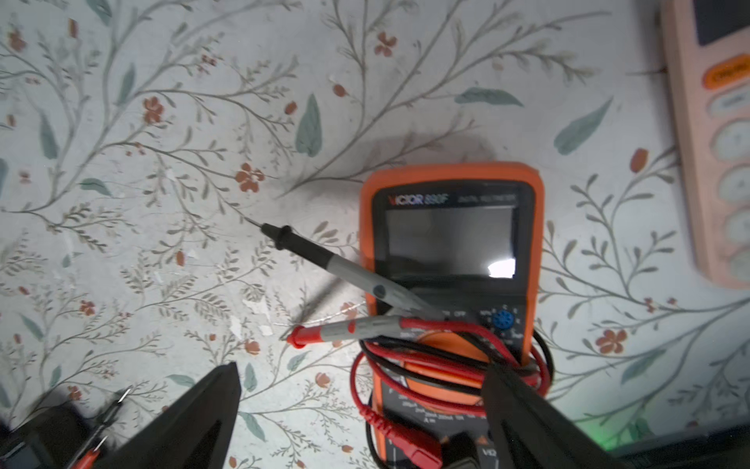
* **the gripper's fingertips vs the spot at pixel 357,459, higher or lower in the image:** higher
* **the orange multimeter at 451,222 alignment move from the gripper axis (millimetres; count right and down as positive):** (39, -37)
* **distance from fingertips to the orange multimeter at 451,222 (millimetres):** 72
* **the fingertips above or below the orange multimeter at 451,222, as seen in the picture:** below
